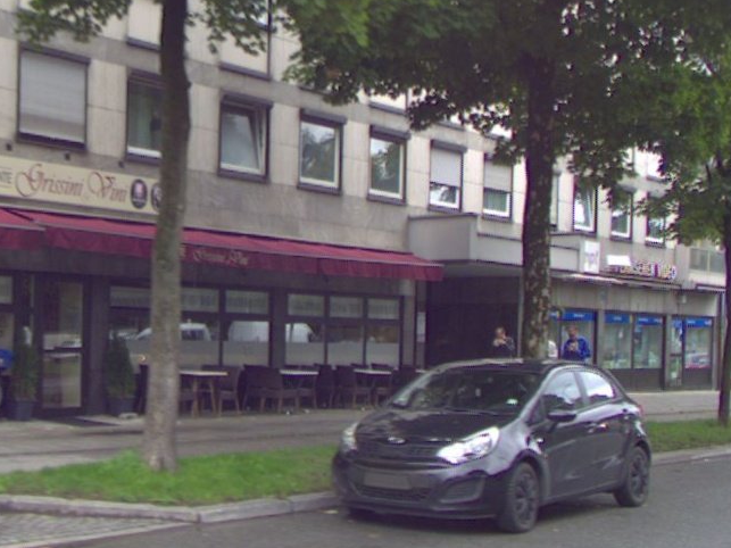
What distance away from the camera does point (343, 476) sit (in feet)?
34.4

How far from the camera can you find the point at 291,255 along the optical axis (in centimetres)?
2034

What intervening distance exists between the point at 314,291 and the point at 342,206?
5.96ft

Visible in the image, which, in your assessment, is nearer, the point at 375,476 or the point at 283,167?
the point at 375,476

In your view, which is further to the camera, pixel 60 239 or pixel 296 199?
pixel 296 199

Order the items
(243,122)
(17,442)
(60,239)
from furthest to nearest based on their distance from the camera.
(243,122)
(60,239)
(17,442)

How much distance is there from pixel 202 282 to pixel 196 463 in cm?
885

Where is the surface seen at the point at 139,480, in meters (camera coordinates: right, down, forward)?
(-2.06, 1.84, 10.30)

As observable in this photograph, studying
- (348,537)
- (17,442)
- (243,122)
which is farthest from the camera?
(243,122)

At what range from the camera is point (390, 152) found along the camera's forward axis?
25.6m

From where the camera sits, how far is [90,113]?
1764 cm

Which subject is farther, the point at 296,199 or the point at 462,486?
the point at 296,199

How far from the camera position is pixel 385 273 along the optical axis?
2272 centimetres

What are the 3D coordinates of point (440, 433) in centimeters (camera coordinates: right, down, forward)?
(60, 130, 1000)

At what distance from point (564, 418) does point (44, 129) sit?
9.56 m

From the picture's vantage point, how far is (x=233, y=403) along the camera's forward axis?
2062cm

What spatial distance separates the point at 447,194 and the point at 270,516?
1709cm

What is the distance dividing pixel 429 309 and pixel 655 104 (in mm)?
9729

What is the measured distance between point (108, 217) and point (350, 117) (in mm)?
7148

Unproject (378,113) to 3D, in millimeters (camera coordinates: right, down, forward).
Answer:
(173, -3167, 24304)

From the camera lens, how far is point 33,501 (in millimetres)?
9549

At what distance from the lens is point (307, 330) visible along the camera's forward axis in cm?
2662

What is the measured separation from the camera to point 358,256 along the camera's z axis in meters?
21.9
